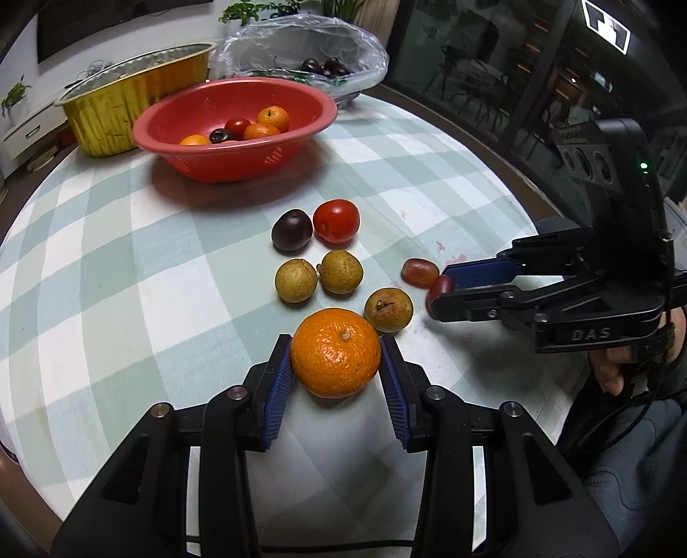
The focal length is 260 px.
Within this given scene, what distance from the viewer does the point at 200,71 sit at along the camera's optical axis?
0.225m

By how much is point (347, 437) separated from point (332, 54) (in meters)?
0.526

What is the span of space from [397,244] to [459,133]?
2.128m

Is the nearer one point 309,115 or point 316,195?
point 316,195

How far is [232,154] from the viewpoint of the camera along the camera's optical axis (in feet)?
0.538

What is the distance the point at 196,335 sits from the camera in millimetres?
136

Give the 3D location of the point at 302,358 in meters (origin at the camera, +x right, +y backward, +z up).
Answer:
(-0.013, -0.099, -0.032)

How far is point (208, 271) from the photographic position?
0.526 feet

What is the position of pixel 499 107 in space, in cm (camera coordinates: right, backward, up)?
(146.3, -167.1, 150.5)

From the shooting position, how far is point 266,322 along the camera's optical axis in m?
0.150

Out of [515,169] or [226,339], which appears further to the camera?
[515,169]

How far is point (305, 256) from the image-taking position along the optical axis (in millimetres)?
182

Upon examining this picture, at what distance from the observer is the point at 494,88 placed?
1594 mm

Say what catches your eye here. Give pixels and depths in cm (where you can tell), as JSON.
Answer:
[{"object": "tomato", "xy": [336, 221], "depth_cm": 17.5}, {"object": "red colander bowl", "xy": [232, 165], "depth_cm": 17.9}, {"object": "mandarin", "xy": [336, 353], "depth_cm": 9.8}, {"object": "gold foil pan", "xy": [129, 99]}, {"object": "dark plum", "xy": [292, 230], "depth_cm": 16.7}, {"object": "clear plastic bag", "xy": [309, 52]}]

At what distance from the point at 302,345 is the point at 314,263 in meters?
0.087

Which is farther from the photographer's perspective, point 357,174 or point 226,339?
point 357,174

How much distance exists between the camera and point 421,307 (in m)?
0.176

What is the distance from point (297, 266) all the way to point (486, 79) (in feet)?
8.798
